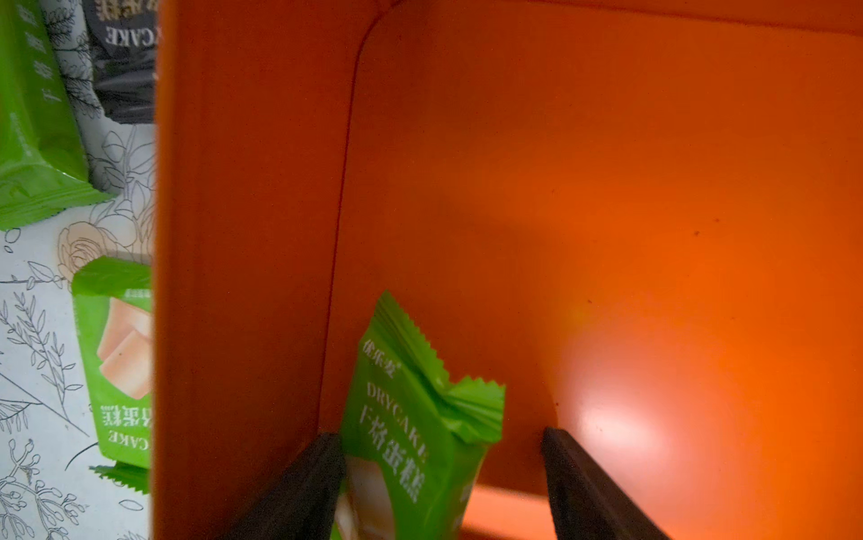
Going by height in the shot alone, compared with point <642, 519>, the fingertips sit higher.
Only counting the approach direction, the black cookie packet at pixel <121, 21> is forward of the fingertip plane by 4.4 cm.
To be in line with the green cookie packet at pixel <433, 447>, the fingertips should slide 0.1 cm left.
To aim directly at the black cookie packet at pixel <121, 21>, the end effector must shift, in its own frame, up.
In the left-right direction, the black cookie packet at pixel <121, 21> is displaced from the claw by 8.9 cm left.
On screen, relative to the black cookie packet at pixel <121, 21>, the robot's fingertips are lower.
